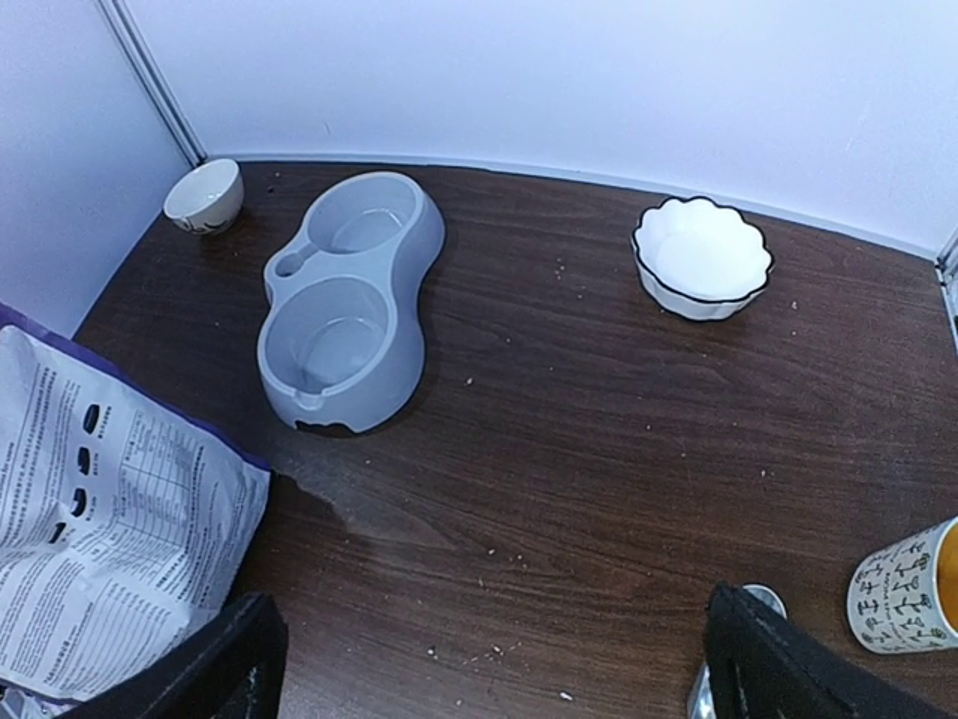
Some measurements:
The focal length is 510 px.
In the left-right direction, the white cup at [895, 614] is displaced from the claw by 27 centimeters right.
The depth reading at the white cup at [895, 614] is 23 centimeters.
